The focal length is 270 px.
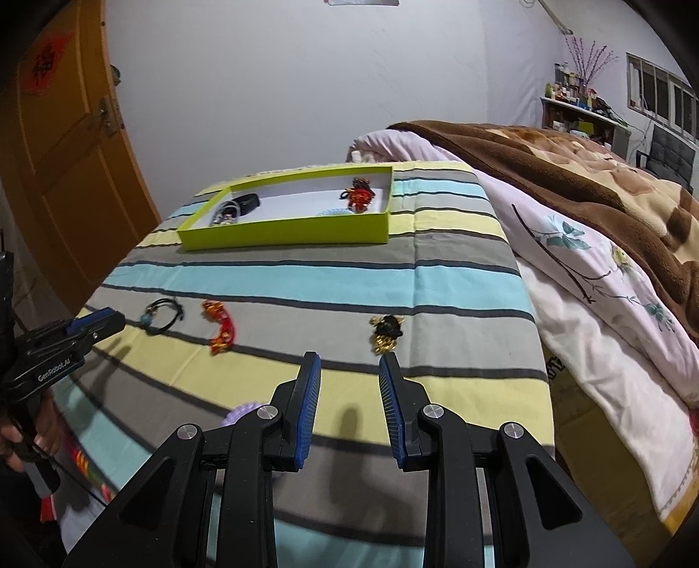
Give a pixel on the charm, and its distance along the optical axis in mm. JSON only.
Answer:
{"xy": [387, 332], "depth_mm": 176}

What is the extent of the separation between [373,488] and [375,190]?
0.354m

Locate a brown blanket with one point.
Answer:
[568, 184]

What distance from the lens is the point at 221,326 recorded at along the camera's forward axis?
8.23 inches

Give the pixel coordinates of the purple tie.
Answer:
(240,413)

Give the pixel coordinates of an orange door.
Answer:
(66, 153)

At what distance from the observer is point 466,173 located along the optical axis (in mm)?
379

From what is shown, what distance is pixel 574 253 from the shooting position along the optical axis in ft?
0.920

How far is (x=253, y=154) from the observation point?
46.31 inches

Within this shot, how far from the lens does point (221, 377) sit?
0.175 meters

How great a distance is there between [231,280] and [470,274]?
227 millimetres

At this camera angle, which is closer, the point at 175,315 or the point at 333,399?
the point at 333,399

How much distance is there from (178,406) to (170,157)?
1.401 meters

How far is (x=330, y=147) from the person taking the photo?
1273mm

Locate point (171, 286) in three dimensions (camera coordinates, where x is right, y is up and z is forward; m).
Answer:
(-0.209, 0.008, 0.270)

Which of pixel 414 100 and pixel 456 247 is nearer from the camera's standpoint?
pixel 456 247

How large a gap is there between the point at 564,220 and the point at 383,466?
447 millimetres

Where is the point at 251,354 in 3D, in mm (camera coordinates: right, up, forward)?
(-72, -46, 188)

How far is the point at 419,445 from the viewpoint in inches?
2.66

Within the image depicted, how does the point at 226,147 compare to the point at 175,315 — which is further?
the point at 226,147

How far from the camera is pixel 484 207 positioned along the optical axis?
0.292 metres
